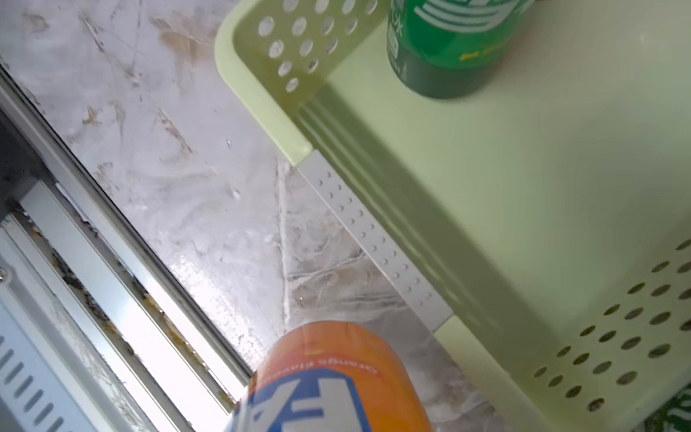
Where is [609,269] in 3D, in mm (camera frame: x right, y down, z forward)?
(141, 28, 218)

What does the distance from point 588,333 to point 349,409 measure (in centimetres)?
16.7

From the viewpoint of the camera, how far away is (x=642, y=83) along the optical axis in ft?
0.768

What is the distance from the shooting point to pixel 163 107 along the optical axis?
0.860 ft

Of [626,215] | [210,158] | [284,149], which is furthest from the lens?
[210,158]

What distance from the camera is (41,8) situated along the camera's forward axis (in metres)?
0.283

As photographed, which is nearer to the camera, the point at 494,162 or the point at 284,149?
the point at 284,149

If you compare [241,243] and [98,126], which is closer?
[241,243]

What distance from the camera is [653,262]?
8.09 inches

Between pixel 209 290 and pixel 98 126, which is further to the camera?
pixel 98 126

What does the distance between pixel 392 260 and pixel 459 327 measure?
0.108 feet

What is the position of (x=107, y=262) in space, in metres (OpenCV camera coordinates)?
(-0.155, 0.029, 0.249)

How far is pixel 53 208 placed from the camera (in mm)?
257

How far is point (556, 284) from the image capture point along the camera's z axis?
0.219m

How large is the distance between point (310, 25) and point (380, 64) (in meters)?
0.058

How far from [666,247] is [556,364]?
3.25 inches

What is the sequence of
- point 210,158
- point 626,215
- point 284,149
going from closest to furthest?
point 284,149, point 626,215, point 210,158

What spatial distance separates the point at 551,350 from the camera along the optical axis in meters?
0.203

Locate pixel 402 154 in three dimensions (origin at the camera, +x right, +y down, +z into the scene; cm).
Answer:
(3.3, -3.2, 24.0)

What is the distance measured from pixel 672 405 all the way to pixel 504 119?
15.1 centimetres

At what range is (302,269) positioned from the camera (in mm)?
236

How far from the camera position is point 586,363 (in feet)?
0.573

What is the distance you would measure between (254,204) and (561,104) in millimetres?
185
